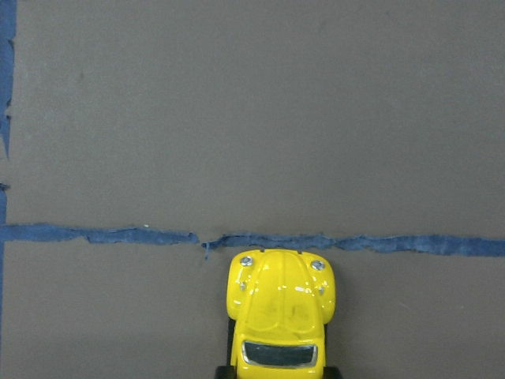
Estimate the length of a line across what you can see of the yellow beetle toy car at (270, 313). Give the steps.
True size ≈ 4.4 cm
Edges: (227, 313), (334, 313)
Size in the image = 334 - 227 = 107 px
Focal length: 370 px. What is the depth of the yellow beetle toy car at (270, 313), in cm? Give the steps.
Depth = focal length * true size / size in the image = 370 * 4.4 / 107 = 15.2 cm
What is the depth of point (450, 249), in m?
0.17
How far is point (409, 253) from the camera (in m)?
0.18
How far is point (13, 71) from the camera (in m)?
0.19
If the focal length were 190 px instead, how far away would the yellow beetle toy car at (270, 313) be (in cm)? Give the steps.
Depth = focal length * true size / size in the image = 190 * 4.4 / 107 = 7.8 cm
